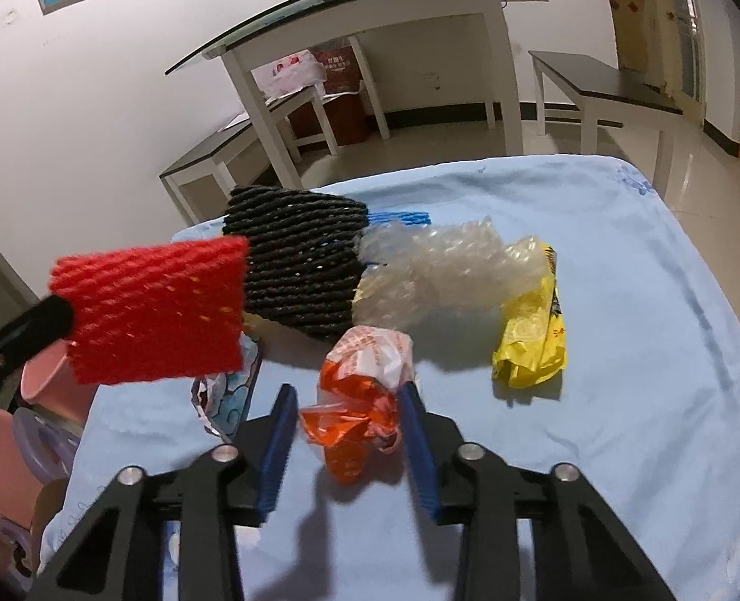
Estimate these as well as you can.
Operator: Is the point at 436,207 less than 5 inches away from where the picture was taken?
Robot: No.
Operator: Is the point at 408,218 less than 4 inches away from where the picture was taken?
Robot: No.
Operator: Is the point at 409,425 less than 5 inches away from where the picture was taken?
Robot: Yes.
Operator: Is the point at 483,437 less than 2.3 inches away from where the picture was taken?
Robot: No.
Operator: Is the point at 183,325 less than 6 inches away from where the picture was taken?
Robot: Yes.
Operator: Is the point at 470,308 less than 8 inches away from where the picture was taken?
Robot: Yes.
